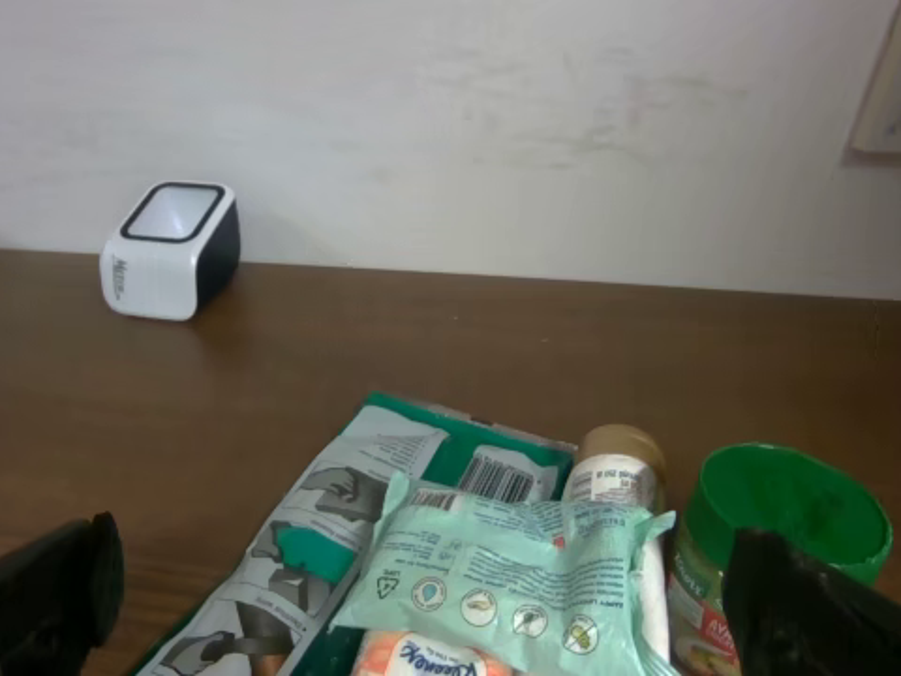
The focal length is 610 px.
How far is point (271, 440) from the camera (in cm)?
39.0
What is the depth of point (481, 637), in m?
0.215
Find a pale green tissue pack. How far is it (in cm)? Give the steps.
Location: (494, 575)
Endpoints: (364, 559), (637, 598)
Apparent size = sqrt((637 - 364)^2 + (598 - 559)^2) = 276 px
Physical size ≈ 10.4 cm
Distance = focal length * physical size / apparent size = 610 * 10.4 / 276 = 23.0 cm
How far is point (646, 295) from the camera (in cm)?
58.9
